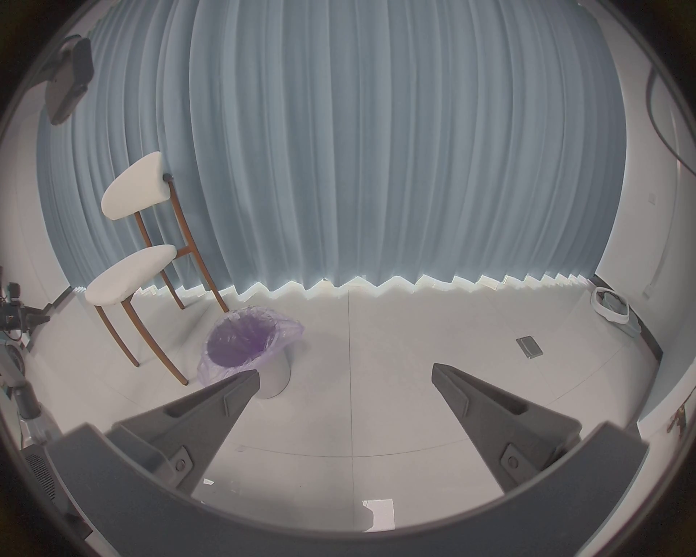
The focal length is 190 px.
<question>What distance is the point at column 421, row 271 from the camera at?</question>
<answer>Somewhere near 96.8 centimetres.</answer>
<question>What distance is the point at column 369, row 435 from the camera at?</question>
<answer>Somewhere near 44.3 centimetres.</answer>
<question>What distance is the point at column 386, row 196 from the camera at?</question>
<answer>Somewhere near 72.6 centimetres.</answer>
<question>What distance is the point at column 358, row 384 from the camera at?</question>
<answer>Somewhere near 58.6 centimetres.</answer>
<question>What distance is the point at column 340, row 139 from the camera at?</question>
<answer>Somewhere near 62.9 centimetres.</answer>
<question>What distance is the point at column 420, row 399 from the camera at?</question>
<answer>Somewhere near 52.4 centimetres.</answer>
